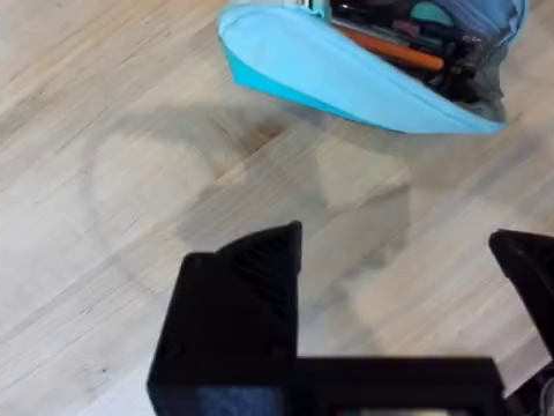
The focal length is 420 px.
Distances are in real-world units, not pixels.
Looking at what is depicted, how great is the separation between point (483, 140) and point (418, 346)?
210 mm

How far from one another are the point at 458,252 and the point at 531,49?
0.207 metres

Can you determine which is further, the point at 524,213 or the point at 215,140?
the point at 524,213

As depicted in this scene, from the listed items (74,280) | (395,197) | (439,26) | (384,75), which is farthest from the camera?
(395,197)

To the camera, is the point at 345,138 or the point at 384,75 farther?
the point at 345,138

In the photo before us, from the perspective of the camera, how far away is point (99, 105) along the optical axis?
0.351 metres

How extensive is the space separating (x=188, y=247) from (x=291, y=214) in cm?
9.4

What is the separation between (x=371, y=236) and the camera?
0.389 meters

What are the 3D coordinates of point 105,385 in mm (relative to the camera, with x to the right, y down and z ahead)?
(-147, 153, 372)

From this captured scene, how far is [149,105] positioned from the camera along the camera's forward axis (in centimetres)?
35.6

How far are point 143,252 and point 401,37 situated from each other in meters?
0.278

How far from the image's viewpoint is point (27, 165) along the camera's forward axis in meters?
0.349

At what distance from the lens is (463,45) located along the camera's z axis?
34.2 cm

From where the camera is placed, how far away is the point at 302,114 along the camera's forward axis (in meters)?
0.371

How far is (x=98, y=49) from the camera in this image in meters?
0.347

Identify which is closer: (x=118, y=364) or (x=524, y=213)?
(x=118, y=364)

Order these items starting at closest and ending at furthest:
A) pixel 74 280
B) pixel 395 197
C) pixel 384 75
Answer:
1. pixel 384 75
2. pixel 74 280
3. pixel 395 197

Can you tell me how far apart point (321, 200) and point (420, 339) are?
0.561ft

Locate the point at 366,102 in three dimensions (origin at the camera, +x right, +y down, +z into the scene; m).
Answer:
(0.071, -0.083, 0.328)

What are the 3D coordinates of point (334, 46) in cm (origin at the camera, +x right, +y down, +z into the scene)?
(3.9, -10.8, 28.2)

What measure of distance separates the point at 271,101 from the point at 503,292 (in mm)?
297

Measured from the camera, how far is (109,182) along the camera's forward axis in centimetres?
35.8

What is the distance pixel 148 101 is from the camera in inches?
13.98
